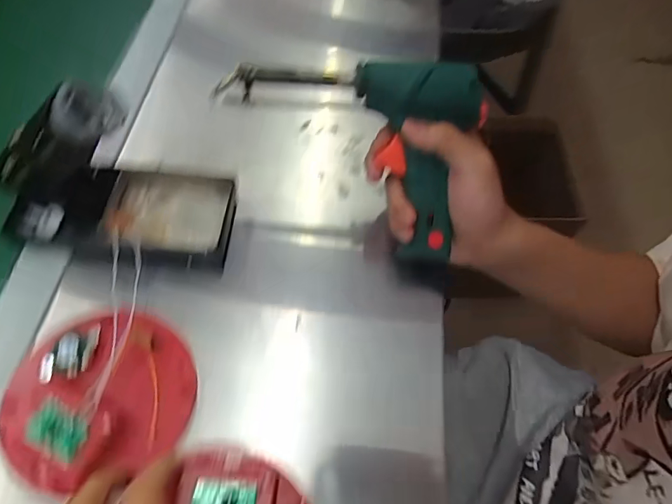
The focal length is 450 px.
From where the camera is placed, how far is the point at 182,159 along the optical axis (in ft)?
1.529

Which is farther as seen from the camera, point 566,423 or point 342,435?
point 342,435

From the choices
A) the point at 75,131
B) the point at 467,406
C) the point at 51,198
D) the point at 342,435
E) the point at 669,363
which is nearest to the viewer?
the point at 75,131

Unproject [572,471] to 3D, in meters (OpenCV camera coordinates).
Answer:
(0.191, 0.177, 0.366)

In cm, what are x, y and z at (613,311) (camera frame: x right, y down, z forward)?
(24.8, 5.3, 40.4)

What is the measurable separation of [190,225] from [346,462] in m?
0.389

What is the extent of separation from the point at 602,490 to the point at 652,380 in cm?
8.1

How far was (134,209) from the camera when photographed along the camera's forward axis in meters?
0.374

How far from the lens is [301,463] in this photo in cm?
58.4

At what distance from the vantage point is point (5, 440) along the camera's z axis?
0.292 m

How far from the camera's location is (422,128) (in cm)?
31.7

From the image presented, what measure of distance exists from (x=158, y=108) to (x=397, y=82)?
254 millimetres

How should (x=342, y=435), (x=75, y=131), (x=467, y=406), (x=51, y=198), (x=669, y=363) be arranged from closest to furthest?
1. (x=75, y=131)
2. (x=669, y=363)
3. (x=51, y=198)
4. (x=467, y=406)
5. (x=342, y=435)

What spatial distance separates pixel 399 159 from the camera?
33.8cm

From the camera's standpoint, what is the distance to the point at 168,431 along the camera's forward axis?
0.993 feet

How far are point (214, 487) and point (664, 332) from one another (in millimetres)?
390

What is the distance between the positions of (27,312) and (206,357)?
192mm

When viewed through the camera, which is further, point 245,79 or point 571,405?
point 571,405

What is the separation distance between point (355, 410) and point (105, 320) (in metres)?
0.366

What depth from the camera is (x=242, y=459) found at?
0.951 feet

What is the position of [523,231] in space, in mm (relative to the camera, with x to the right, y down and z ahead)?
(145, -16, 349)

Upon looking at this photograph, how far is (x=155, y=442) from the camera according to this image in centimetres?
29.8

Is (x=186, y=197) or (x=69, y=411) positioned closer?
(x=69, y=411)
